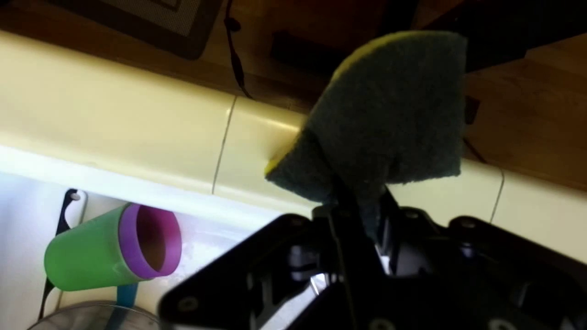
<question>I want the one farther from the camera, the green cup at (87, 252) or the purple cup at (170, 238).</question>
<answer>the purple cup</answer>
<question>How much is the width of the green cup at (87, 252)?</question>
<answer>6.9 cm</answer>
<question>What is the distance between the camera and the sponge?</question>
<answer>12.4 cm</answer>
